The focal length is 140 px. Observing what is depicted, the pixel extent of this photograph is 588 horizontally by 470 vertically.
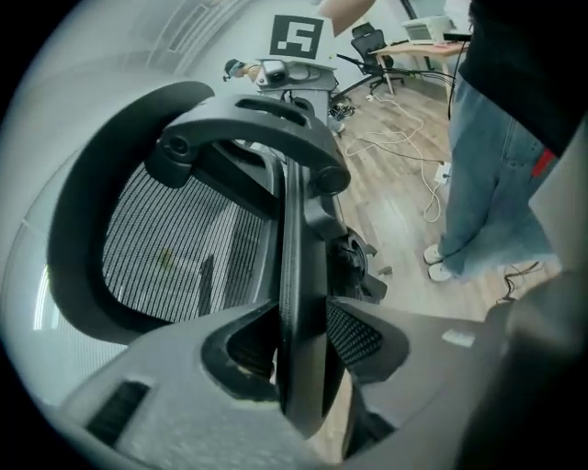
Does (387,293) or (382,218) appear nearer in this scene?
(387,293)

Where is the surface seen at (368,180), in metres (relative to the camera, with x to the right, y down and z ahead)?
(0.674, -0.496, 1.157)

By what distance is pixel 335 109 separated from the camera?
1703mm

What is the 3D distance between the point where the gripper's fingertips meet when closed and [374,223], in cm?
108.3

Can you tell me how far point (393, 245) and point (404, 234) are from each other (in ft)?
0.364

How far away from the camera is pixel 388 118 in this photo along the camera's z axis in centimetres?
119.7

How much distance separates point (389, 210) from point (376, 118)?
138.6 centimetres

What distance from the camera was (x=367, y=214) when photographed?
3.502 feet

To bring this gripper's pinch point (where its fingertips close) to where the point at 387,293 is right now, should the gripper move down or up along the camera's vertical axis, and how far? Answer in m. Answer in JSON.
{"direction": "down", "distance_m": 0.337}

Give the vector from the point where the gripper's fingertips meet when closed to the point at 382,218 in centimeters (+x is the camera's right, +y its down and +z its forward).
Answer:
(65.8, -16.7, 85.7)

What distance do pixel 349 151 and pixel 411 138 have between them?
690 mm

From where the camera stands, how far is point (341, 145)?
61.64 inches

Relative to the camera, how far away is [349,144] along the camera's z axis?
4.858 feet

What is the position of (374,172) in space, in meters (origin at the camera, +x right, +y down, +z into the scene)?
(0.734, -0.579, 1.141)

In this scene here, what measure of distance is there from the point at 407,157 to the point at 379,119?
815 millimetres

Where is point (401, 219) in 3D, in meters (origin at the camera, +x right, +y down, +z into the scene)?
(0.768, -0.100, 0.865)

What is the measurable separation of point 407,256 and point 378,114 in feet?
6.028

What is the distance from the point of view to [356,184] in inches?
48.57

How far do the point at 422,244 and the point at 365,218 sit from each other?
1.542 feet

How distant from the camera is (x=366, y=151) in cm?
127.9

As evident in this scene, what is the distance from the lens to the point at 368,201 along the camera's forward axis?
1.092 m

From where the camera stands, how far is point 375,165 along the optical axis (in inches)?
45.41

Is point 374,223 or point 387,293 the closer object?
point 387,293
